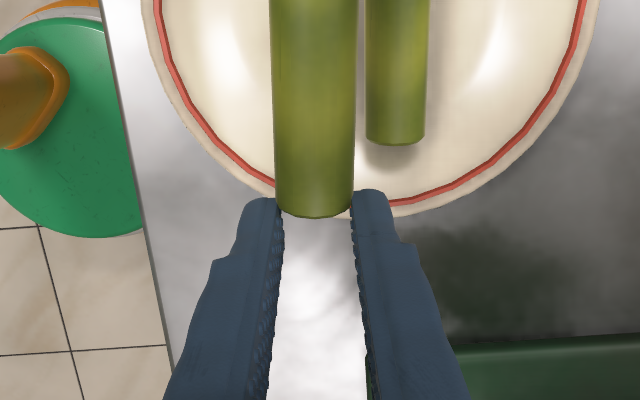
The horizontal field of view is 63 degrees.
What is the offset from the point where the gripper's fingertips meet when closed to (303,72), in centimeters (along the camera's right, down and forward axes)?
(-0.3, -3.8, -3.3)

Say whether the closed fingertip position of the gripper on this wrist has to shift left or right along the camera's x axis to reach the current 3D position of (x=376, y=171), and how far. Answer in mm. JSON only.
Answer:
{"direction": "right", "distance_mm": 25}

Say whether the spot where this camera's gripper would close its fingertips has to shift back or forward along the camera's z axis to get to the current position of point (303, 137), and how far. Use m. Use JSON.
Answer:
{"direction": "back", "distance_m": 0.026}

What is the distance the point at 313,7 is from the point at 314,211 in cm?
5.5

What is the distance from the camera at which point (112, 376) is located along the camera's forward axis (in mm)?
1194

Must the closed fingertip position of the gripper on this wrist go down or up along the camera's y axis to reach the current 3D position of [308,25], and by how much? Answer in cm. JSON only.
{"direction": "up", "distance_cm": 4.9}

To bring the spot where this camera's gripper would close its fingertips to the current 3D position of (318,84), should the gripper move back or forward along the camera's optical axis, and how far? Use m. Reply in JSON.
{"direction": "back", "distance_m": 0.032}

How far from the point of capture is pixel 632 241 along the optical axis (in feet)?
0.799

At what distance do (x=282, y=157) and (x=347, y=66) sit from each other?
31 millimetres

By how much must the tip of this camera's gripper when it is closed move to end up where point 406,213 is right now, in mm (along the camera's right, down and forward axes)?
(37, 0, 51)

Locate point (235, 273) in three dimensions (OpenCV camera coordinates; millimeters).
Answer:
(-20, 17, 122)

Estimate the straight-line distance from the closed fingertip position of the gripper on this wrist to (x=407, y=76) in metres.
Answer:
0.064

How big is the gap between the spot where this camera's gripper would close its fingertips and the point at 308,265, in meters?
0.084

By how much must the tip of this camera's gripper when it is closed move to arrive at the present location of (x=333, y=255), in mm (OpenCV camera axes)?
(7, 21, 78)

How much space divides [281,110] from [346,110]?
0.018 meters

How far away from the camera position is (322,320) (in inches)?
10.12

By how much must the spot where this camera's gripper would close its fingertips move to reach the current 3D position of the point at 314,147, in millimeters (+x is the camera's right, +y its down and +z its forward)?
(0, -20, -26)

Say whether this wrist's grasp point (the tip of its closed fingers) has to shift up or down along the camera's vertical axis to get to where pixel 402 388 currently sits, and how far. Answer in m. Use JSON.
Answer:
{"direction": "down", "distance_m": 0.025}

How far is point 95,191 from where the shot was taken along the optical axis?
845mm

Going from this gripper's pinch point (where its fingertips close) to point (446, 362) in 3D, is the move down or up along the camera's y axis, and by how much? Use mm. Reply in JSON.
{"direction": "down", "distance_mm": 22}
